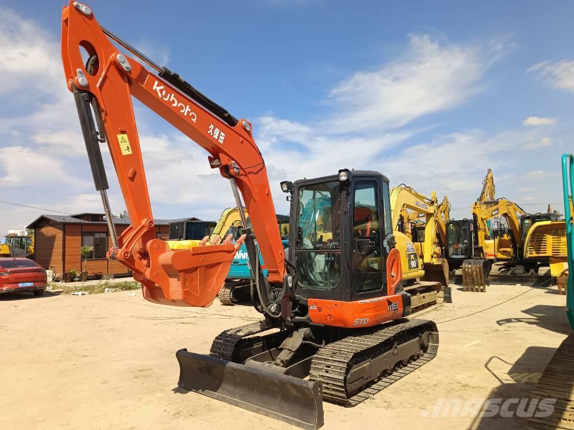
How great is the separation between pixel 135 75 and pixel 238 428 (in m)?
3.59

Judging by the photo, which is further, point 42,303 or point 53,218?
point 53,218

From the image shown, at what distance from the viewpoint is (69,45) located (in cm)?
348

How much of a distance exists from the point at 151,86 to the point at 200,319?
23.6 feet

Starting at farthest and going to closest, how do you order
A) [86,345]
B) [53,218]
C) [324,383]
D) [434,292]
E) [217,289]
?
1. [53,218]
2. [434,292]
3. [86,345]
4. [324,383]
5. [217,289]

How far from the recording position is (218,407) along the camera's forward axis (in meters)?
4.70

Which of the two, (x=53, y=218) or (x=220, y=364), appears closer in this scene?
(x=220, y=364)

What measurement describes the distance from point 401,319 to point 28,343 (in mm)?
7084

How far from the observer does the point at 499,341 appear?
7293 mm

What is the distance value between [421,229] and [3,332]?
1680cm

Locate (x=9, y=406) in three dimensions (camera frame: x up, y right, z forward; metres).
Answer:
(-2.28, -3.30, 4.94)

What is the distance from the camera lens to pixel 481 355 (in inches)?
255

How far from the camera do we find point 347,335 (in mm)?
5879

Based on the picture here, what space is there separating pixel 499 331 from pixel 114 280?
705 inches

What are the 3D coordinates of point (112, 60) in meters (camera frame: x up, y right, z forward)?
(1.38, -1.55, 3.69)

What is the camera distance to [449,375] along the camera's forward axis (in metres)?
5.60

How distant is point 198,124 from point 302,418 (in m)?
3.19

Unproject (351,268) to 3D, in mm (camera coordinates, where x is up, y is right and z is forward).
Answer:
(-675, 809, 5234)

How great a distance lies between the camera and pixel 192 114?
425cm

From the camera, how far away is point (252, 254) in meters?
4.85

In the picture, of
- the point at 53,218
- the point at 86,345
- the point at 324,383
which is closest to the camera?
the point at 324,383

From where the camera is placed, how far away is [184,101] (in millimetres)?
4207

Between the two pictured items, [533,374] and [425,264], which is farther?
[425,264]
